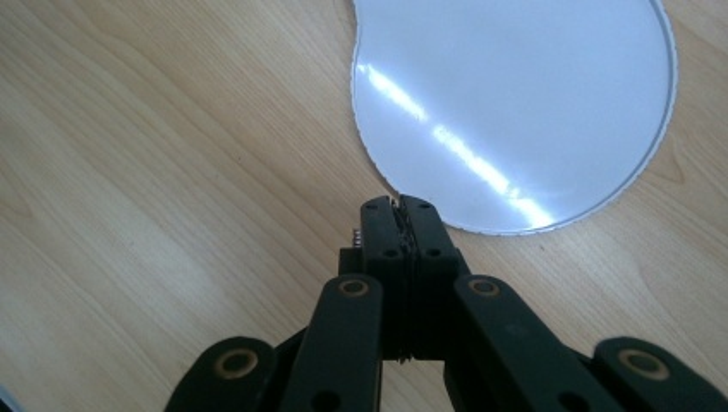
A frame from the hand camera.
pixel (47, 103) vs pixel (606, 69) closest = Pixel (606, 69).
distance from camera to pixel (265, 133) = 0.23 m.
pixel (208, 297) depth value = 0.23 m.
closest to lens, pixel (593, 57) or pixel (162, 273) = Pixel (593, 57).
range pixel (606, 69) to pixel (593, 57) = 0.01 m.
